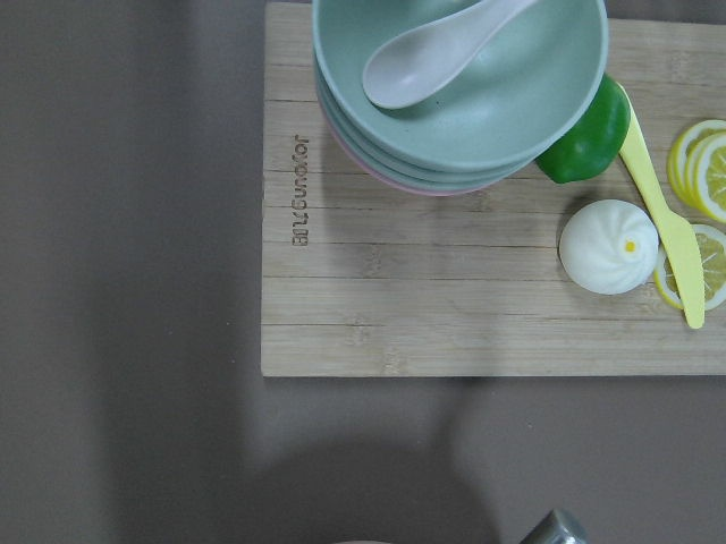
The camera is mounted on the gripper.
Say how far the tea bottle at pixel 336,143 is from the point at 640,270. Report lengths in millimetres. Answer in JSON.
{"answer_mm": null}
Depth reading at the point at 93,237? Report lengths in millimetres. Answer in JSON.
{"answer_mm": 342}
If you measured straight from the point at 146,354 to the point at 124,343 with a ruler, what would you get? Report lengths in millimetres. Answer in JSON.
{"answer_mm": 16}
